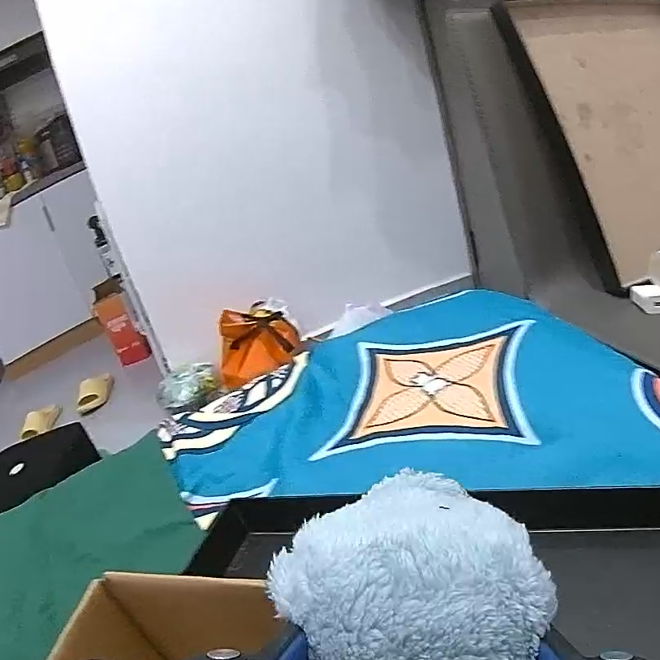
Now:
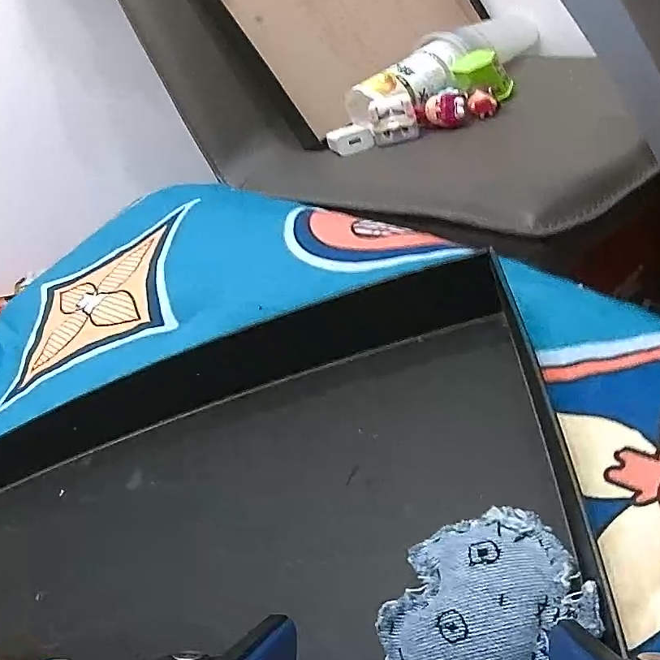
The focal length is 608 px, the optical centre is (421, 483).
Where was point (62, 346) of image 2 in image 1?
[403, 416]
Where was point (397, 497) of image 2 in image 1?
out of view
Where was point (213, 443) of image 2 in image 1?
[602, 562]
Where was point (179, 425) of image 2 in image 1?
[566, 537]
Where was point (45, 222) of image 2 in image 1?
[291, 255]
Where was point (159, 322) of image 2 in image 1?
[517, 432]
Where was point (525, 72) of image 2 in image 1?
out of view
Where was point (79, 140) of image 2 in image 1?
[341, 188]
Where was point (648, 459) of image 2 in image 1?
out of view
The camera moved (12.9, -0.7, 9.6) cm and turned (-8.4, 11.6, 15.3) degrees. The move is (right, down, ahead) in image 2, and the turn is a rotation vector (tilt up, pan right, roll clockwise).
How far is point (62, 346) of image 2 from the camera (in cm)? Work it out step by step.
Match in image 1: (403, 416)
Lens distortion: too large to triangulate
Estimated depth ≈ 38.9 cm
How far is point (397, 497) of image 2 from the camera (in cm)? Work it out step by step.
Match in image 1: out of view, so can't triangulate
Estimated depth ≈ 21.5 cm
